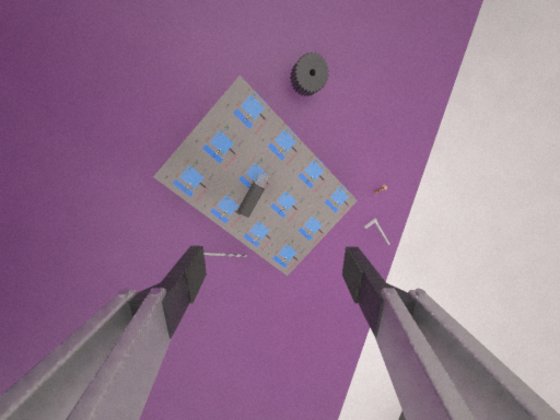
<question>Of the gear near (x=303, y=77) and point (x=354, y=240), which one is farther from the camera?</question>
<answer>Point (x=354, y=240).</answer>
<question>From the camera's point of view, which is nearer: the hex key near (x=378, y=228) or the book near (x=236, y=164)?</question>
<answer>The book, it seems.</answer>
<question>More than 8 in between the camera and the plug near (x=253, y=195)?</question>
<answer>Yes.</answer>
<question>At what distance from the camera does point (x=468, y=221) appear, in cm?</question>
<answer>Close to 160.9 cm.</answer>
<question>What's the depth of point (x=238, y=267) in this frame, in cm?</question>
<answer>I'd estimate 32.2 cm.</answer>
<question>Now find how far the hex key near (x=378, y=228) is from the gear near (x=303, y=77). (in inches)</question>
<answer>Just about 9.5 in.</answer>
